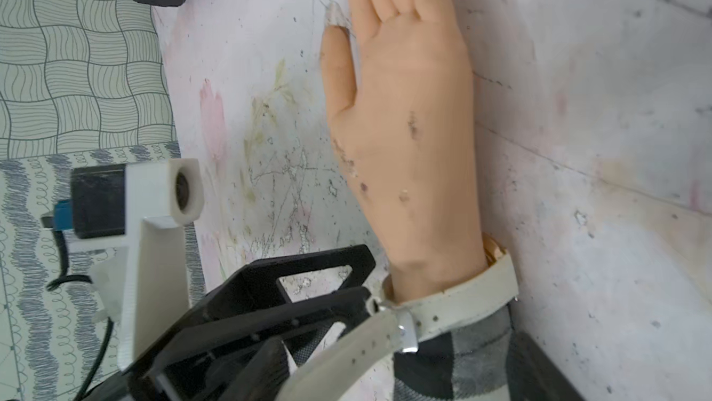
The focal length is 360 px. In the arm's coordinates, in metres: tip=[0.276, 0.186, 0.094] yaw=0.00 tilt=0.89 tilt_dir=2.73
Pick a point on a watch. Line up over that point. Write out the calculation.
Watch: pixel (463, 300)
Going straight down, the gripper lands at: (545, 263)
Gap right in the image ≈ -0.012 m
Gap up in the image ≈ -0.007 m
Image right, in the arm's axes = (cos(yaw), sin(yaw)) = (cos(0.00), sin(0.00)) = (1.000, 0.000)
Image up, in the arm's axes = (-sin(yaw), cos(yaw)) = (0.000, 1.000)
Move = gap right × image right + gap up × image up = -0.012 × (1.000, 0.000) + (-0.007) × (0.000, 1.000) = (-0.012, -0.007) m
New position = tip + move = (0.276, 0.186) + (-0.012, -0.007) = (0.264, 0.179) m
Distance to move = √((-0.012)² + (-0.007)²) = 0.014 m
Lined up already (within 0.02 m)? 0.014 < 0.02, so yes
